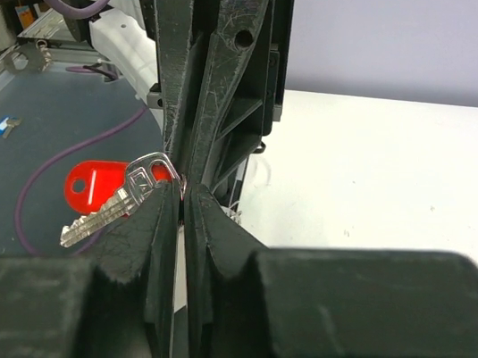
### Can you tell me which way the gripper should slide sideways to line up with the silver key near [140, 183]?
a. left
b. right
a

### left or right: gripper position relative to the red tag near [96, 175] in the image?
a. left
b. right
b

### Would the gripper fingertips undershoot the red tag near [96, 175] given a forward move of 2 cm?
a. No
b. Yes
a

